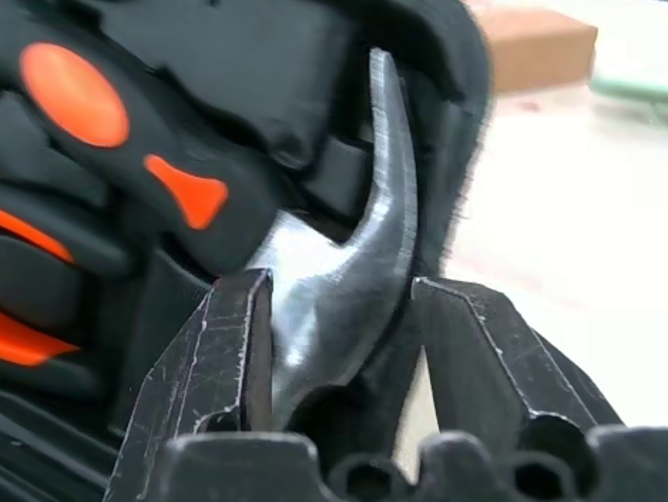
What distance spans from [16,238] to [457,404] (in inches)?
4.94

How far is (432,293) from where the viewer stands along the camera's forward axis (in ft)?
0.332

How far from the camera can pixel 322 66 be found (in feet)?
0.394

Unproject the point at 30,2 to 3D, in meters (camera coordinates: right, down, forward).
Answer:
(-0.074, -0.061, 0.137)

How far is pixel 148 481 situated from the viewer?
0.057 m

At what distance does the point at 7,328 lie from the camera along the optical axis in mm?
153

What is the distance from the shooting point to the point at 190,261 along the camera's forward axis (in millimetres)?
134

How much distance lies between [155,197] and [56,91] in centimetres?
3.8

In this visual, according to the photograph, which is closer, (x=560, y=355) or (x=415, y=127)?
(x=560, y=355)

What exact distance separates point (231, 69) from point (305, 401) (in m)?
0.074

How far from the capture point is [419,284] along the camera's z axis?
109mm

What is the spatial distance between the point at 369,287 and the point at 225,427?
6.0 cm

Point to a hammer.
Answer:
(349, 263)

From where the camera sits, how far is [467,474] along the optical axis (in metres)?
0.059

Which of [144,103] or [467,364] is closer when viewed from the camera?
[467,364]

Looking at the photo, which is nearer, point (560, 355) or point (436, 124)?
point (560, 355)

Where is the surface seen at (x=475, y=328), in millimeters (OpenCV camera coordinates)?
(20, 11, 80)

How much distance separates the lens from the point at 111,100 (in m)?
0.129
